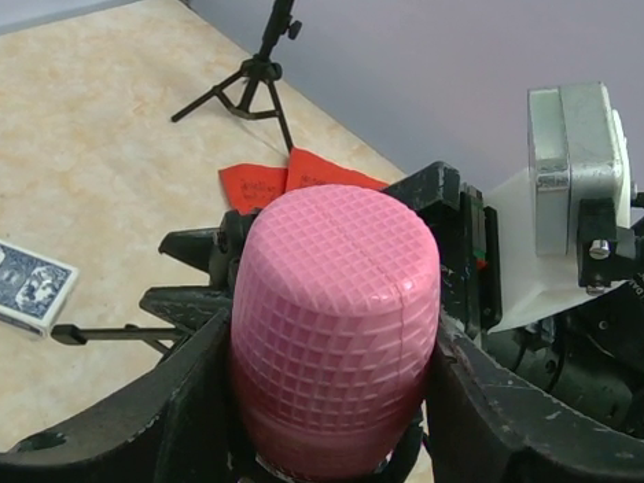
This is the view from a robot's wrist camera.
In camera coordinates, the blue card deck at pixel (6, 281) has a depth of 0.49 m.
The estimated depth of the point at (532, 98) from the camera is 0.18 m.
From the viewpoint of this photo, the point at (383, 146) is 0.92 m away.
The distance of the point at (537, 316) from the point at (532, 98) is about 0.07 m.
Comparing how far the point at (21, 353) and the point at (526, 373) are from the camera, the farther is the point at (21, 353).
